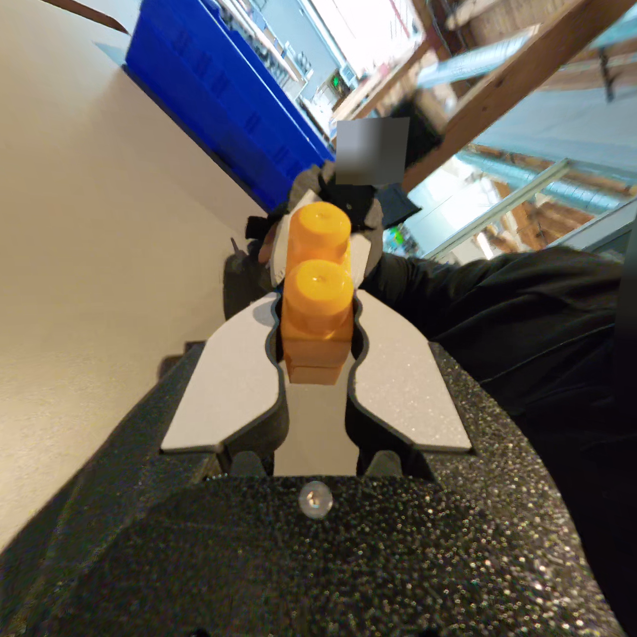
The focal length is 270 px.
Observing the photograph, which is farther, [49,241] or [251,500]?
[49,241]

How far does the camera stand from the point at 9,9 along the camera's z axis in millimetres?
203

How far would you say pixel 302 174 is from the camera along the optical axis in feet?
0.715

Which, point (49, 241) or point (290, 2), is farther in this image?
point (290, 2)

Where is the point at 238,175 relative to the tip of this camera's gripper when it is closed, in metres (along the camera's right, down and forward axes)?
(-0.111, -0.189, 0.228)

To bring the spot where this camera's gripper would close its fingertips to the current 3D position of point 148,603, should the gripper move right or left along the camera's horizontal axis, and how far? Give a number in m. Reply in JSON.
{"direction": "left", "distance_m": 0.024}

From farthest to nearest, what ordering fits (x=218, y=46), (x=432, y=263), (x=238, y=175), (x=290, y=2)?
(x=290, y=2) > (x=432, y=263) > (x=238, y=175) > (x=218, y=46)

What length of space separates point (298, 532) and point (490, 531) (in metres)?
0.033

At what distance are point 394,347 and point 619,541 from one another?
0.282 m

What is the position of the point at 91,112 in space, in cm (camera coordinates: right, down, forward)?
(-17.9, -16.3, 21.1)

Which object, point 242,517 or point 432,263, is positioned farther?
point 432,263

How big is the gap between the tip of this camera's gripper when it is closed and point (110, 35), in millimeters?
429

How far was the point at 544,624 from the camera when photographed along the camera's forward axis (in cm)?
3.8

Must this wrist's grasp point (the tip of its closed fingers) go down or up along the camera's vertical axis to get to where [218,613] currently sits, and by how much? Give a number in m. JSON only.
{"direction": "down", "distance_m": 0.051}

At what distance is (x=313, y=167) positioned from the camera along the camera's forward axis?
0.755 ft

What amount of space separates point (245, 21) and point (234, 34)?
500.9 cm

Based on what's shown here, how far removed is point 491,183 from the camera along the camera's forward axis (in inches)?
160.08

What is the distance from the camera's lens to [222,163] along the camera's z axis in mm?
356

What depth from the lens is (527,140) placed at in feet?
10.058

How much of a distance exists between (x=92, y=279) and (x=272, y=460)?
14.3cm

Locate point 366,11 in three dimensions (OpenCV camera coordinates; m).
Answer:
(0.842, -5.438, 4.728)

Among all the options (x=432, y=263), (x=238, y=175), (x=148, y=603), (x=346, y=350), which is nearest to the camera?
(x=148, y=603)

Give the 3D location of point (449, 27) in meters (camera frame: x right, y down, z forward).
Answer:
(2.081, -4.612, 4.239)

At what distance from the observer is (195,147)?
31.8cm

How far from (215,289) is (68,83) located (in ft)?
0.642

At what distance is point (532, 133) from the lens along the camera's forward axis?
306.2 cm

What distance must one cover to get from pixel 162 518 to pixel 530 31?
4392 mm
